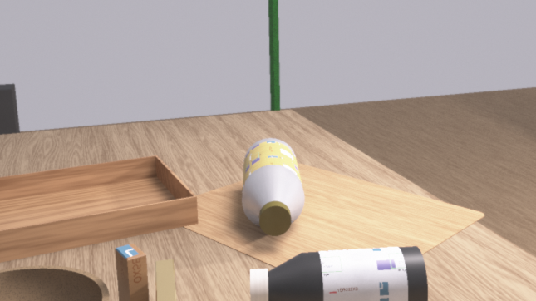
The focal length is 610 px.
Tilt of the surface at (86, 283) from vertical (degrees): 11°
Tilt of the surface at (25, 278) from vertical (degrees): 15°
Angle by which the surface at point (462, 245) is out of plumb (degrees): 90°
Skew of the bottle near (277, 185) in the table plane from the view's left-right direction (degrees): 89°
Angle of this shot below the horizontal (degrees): 16°
